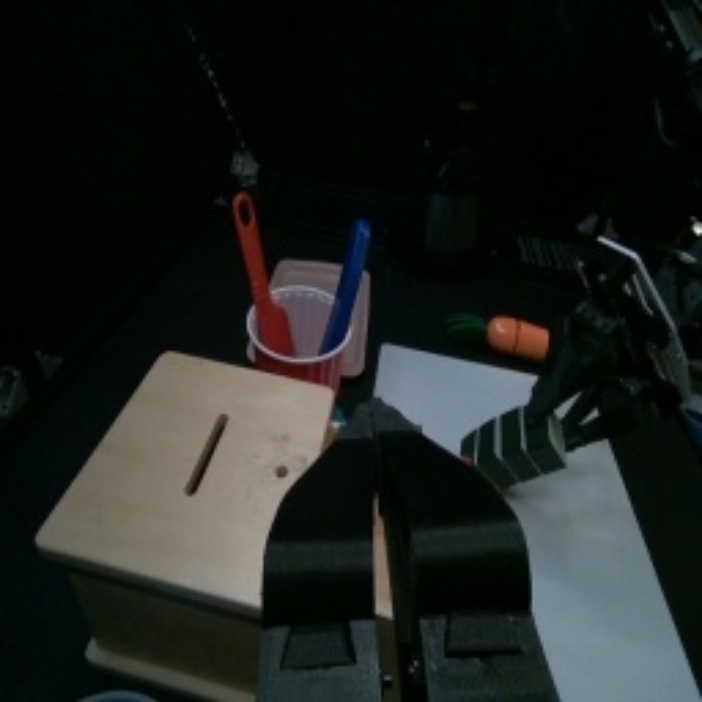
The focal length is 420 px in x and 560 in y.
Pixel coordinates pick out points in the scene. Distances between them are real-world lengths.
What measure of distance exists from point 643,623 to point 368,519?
0.349 metres

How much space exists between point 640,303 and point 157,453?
1.076 ft

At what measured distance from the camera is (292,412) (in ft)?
0.917

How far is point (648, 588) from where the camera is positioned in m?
0.341

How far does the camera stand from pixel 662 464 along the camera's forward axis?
1.426 feet

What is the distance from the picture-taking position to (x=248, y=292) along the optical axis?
0.599 m

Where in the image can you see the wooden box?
(193, 481)

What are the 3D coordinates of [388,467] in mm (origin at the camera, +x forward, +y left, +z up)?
(106, -9, -22)

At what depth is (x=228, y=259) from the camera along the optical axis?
662mm

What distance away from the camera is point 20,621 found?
0.947ft

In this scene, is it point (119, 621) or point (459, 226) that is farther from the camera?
point (459, 226)

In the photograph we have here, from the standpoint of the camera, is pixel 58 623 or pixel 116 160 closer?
pixel 58 623

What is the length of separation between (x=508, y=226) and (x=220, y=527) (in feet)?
2.523

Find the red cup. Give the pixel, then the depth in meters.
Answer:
(303, 335), 0.405 meters

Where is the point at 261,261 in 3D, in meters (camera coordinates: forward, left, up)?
(0.366, 0.079, 0.059)

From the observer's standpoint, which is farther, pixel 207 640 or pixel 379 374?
pixel 379 374

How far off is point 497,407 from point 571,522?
0.125 meters

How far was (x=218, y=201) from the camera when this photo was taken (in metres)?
0.802

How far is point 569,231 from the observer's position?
84.6cm
